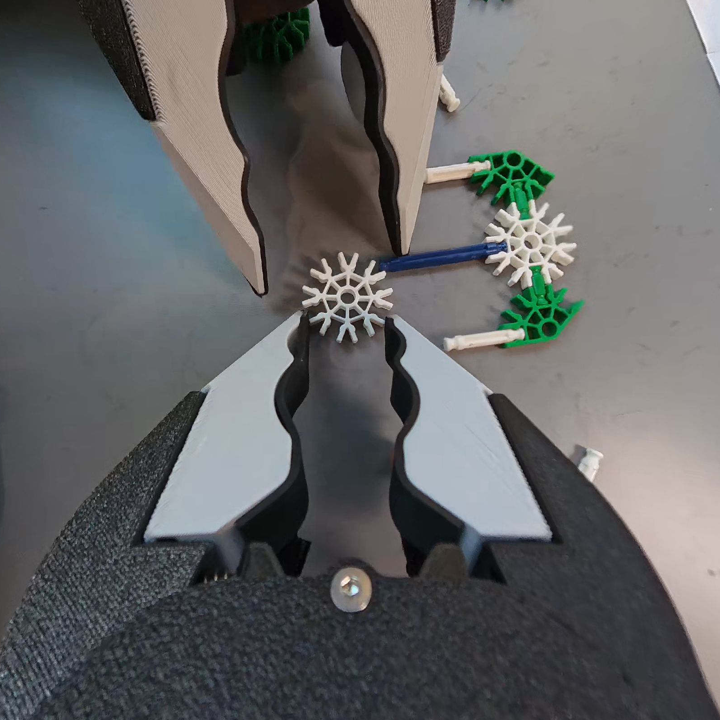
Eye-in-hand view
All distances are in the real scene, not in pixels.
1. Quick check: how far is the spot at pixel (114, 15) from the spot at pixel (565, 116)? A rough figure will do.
I get 18 centimeters.
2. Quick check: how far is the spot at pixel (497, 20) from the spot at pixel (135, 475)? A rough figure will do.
I get 24 centimeters.
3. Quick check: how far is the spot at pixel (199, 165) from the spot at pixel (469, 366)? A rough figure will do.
I get 12 centimeters.
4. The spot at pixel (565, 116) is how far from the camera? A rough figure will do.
Close to 17 centimeters.
